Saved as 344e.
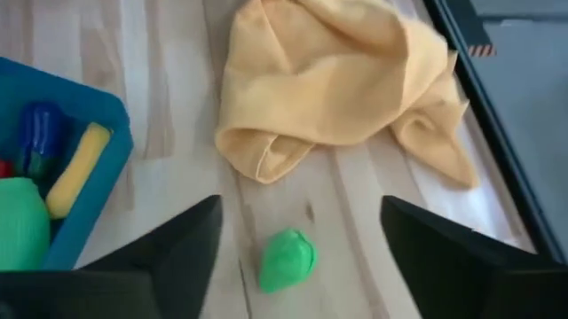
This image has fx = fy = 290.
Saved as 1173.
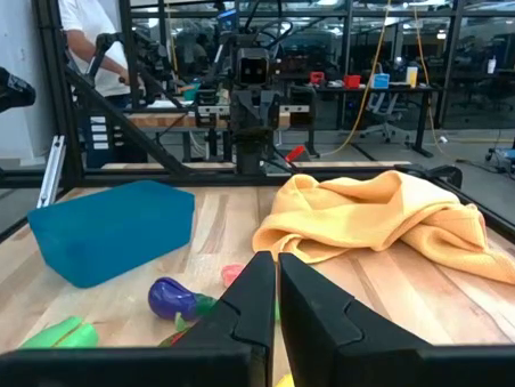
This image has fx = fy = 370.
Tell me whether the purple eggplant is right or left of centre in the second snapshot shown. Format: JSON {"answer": "left"}
